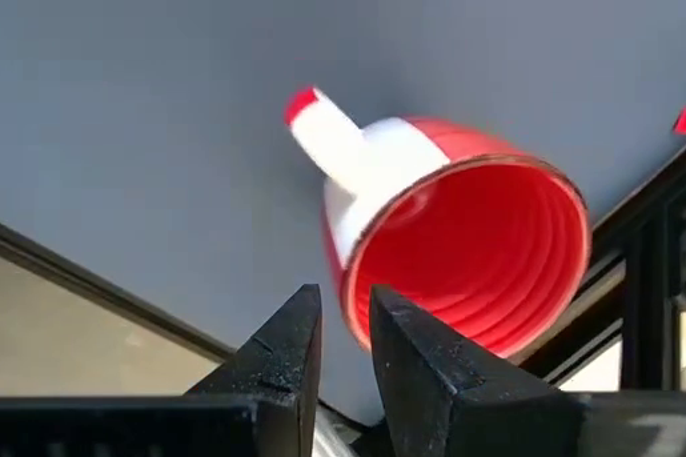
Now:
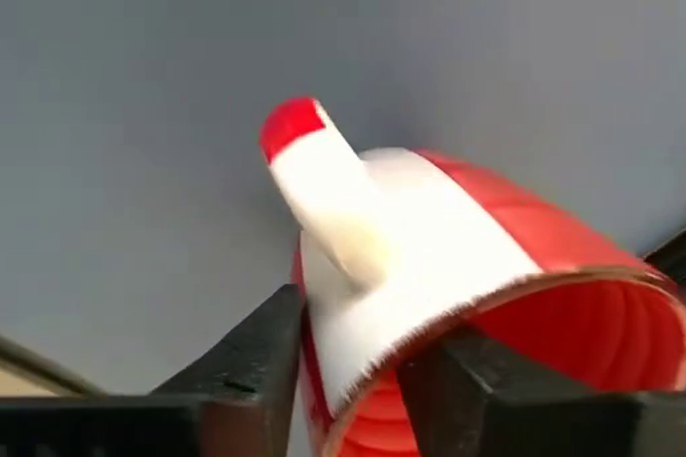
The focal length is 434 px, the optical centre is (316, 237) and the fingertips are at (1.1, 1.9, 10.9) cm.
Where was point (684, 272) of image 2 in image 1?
[672, 196]
